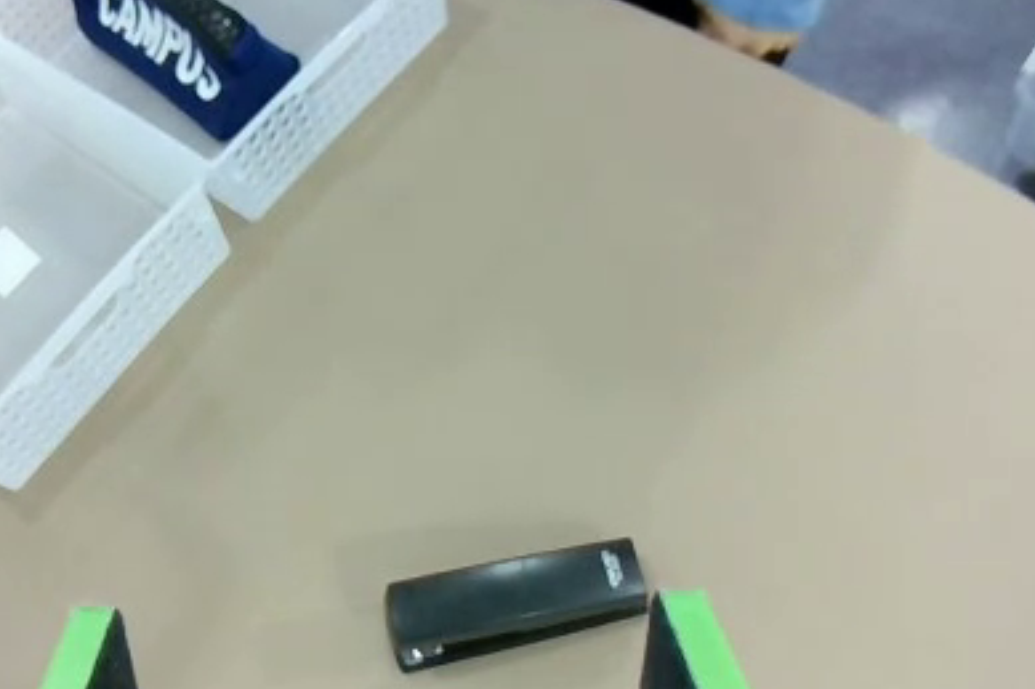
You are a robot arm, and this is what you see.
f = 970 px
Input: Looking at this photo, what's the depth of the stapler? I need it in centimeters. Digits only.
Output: 40.2
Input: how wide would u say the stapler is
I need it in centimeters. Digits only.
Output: 3.8
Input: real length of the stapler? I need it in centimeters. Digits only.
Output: 11.5
